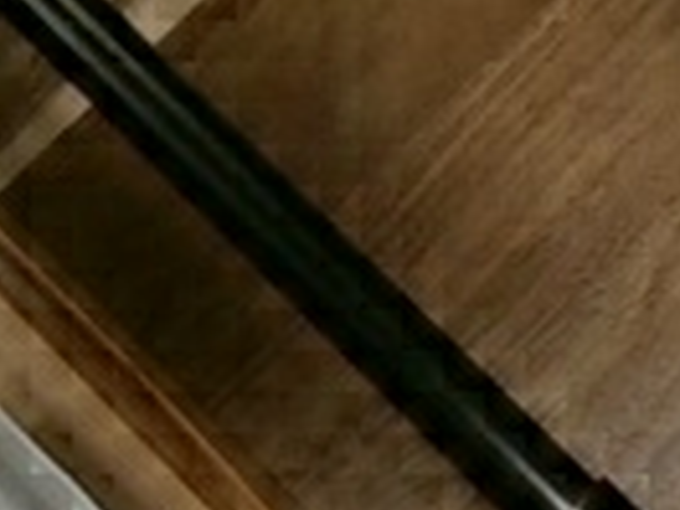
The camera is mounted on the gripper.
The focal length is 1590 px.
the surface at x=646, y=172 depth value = 45 cm
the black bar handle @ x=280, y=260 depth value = 38 cm
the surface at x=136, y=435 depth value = 35 cm
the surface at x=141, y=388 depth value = 36 cm
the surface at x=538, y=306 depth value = 44 cm
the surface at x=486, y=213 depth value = 45 cm
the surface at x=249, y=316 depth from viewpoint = 45 cm
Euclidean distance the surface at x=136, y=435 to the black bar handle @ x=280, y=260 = 6 cm
